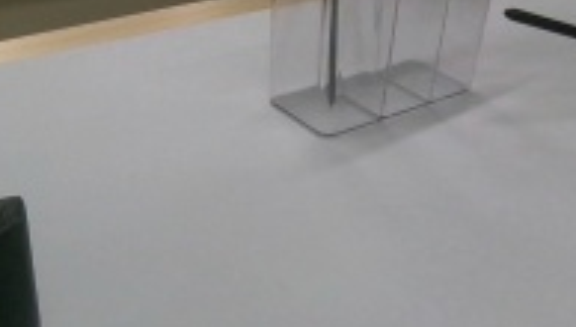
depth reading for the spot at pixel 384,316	250 mm
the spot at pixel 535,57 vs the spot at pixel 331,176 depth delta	145 mm
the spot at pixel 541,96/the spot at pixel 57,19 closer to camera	the spot at pixel 541,96
